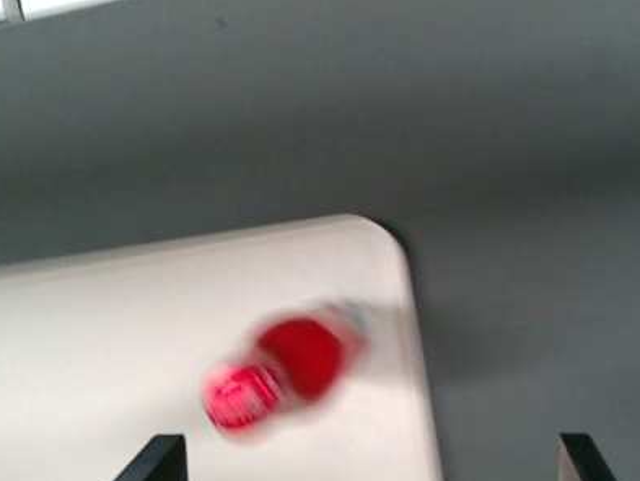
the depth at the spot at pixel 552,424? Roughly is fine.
391 mm
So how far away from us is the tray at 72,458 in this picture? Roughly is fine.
440 mm
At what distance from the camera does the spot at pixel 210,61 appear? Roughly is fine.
435 mm
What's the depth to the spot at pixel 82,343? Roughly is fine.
441 mm
